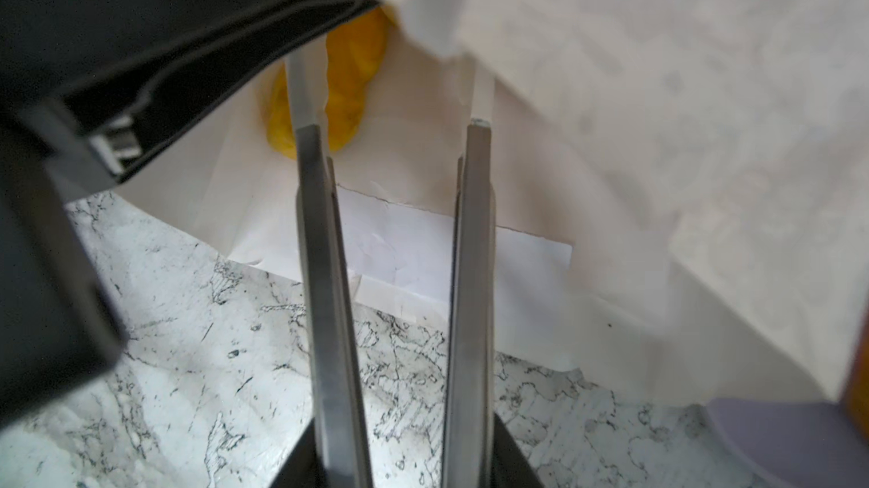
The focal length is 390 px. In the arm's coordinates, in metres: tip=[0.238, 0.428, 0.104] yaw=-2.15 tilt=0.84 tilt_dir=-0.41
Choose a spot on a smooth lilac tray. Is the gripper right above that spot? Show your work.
Smooth lilac tray: pixel (800, 442)
Where the gripper would land: (405, 436)
Gap right in the picture ≈ 0.140 m
Gap up in the picture ≈ -0.011 m
Picture right, in the arm's axes = (cos(yaw), sin(yaw)) = (cos(-2.15), sin(-2.15)) = (-0.547, -0.837)
Picture up, in the arm's axes = (-sin(yaw), cos(yaw)) = (0.837, -0.547)
Move = gap right * picture right + gap up * picture up = 0.140 * (-0.547, -0.837) + (-0.011) * (0.837, -0.547) = (-0.086, -0.111) m
Goal = tip + move = (0.238, 0.428) + (-0.086, -0.111) = (0.152, 0.317) m
Distance to move = sqrt((-0.086)^2 + (-0.111)^2) = 0.140 m
Lined up (within 0.02 m)? 0.140 >= 0.02, so no
